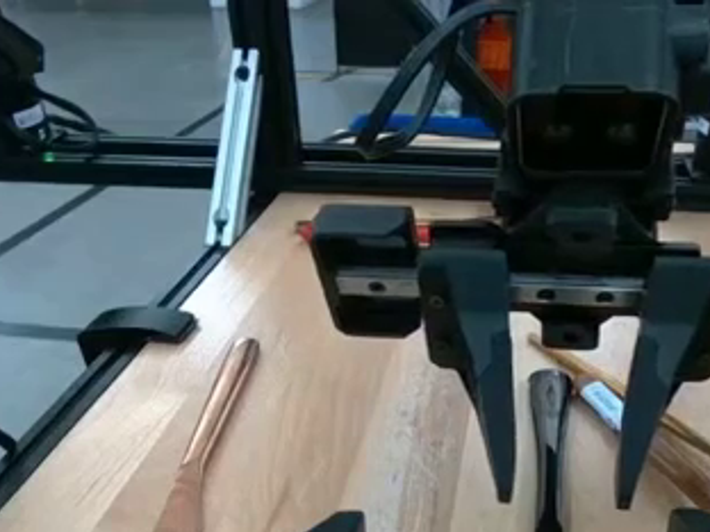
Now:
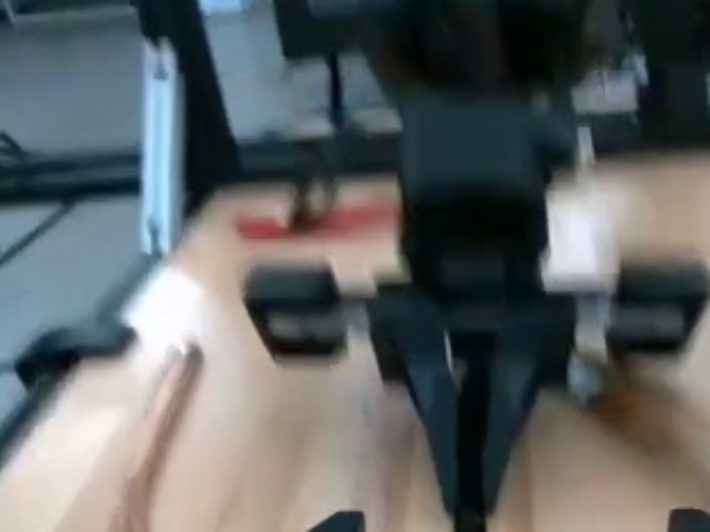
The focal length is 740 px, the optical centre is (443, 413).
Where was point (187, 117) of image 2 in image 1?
[260, 115]
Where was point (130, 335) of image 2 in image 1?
[193, 324]
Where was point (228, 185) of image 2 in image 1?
[292, 192]
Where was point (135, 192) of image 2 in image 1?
[206, 182]
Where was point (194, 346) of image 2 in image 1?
[253, 341]
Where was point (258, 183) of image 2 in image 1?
[320, 193]
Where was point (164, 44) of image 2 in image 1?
[252, 47]
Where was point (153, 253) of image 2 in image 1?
[217, 245]
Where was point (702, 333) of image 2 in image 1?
out of view
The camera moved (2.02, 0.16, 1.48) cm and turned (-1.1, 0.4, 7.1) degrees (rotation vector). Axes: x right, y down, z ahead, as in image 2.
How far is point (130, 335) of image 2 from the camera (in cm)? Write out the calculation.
Match in image 1: (193, 324)
Lens distortion: small
With the camera's turn undone = (193, 324) rotated by (1.1, -0.4, -7.1) degrees = (177, 341)
Parallax in x = 177 - 130 = 47 px
Pixels from centre = 177 - 443 = -266 px
Depth = (focal length * move right - pixels from centre * move ahead) / parallax = (740 * 2.02 - (-266) * 1.48) / 47 = (1494.8 - (-393.68)) / 47 = 1888.48 / 47 = 40.2 cm
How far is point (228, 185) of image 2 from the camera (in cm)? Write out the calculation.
Match in image 1: (292, 192)
Lens distortion: small
With the camera's turn undone = (292, 192) rotated by (1.1, -0.4, -7.1) degrees = (258, 197)
Parallax in x = 258 - 228 = 30 px
Pixels from centre = 258 - 443 = -185 px
Depth = (focal length * move right - pixels from centre * move ahead) / parallax = (740 * 2.02 - (-185) * 1.48) / 30 = (1494.8 - (-273.8)) / 30 = 1768.6 / 30 = 59.0 cm
